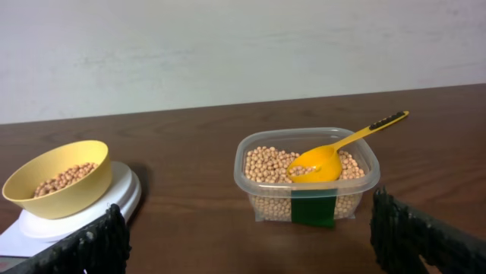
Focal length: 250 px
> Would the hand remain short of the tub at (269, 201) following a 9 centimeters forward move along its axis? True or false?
True
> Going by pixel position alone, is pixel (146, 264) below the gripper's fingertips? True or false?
True.
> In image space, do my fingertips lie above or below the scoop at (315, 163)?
The fingertips appear below the scoop at (315, 163) in the 2D image.
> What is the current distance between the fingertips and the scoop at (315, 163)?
Estimated at 22.9 centimeters.
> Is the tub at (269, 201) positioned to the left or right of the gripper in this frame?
Confirmed: right.
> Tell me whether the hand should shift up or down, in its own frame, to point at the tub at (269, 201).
Move down.
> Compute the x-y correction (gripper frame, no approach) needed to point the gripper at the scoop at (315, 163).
Shift 9.1 centimeters right and 8.6 centimeters down.
